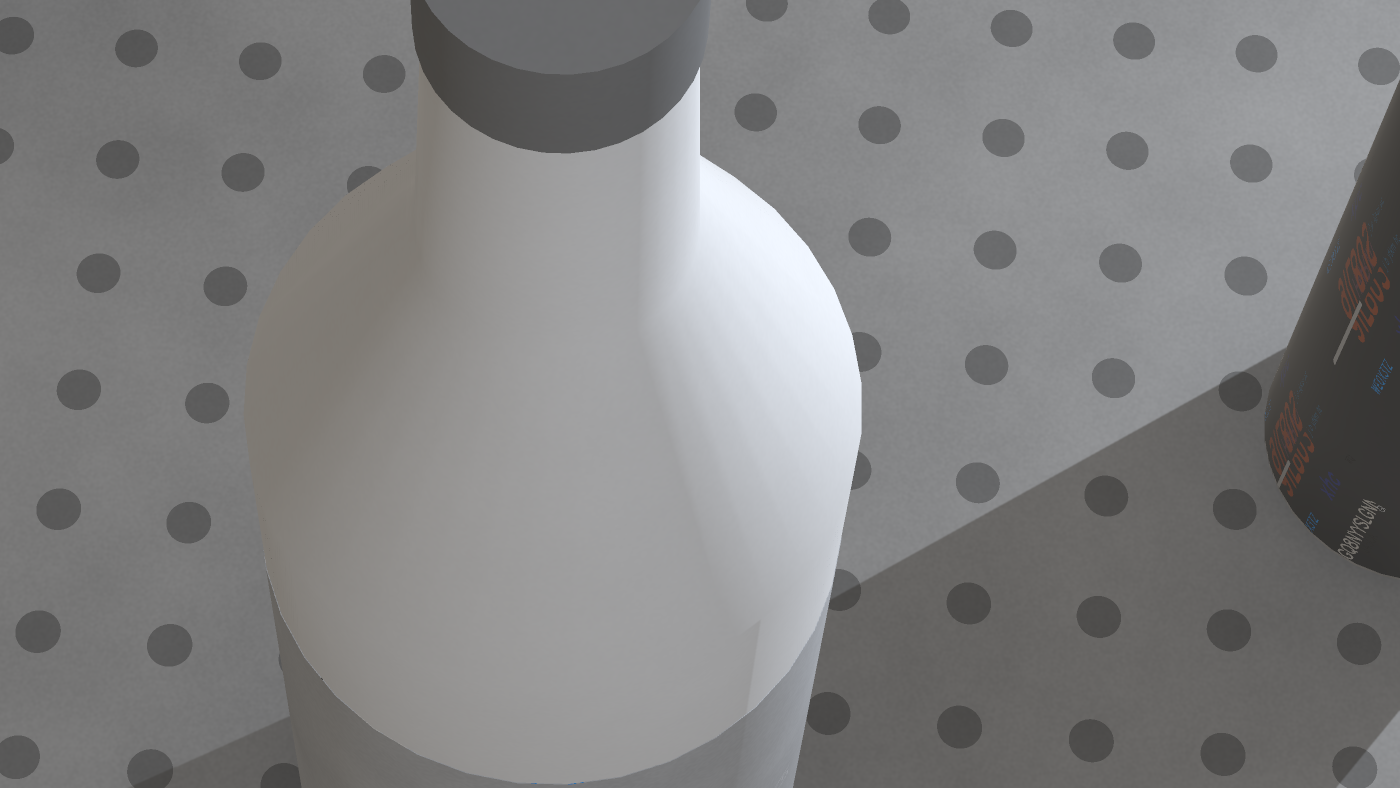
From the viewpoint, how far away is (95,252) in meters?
0.718

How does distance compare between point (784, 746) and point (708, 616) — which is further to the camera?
point (784, 746)

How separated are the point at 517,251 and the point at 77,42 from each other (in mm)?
316

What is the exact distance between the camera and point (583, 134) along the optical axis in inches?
16.10

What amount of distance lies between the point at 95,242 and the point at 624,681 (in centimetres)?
25.2

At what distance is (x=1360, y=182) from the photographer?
0.630 m

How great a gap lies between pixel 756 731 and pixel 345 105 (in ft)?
0.727

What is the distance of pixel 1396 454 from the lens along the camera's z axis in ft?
2.156

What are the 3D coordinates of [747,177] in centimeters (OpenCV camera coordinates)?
(0.8, -3.8, 72.8)

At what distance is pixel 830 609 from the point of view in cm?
69.7

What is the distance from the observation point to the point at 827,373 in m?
0.498

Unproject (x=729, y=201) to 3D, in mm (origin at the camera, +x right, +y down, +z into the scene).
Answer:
(3, -22, 479)

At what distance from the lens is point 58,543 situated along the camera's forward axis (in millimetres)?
696

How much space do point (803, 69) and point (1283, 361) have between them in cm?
10.4

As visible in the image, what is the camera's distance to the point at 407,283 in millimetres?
462

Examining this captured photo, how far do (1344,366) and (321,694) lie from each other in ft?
0.635

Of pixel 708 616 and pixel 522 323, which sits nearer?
pixel 522 323

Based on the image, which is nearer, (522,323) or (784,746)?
(522,323)

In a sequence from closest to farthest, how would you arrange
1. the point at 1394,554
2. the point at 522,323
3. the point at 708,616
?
1. the point at 522,323
2. the point at 708,616
3. the point at 1394,554

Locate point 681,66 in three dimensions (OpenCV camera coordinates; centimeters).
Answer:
(-0.2, -3.2, 40.8)

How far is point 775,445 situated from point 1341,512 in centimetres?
22.3

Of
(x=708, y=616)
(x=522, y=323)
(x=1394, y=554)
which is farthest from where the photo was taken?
(x=1394, y=554)

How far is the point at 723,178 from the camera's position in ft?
1.608
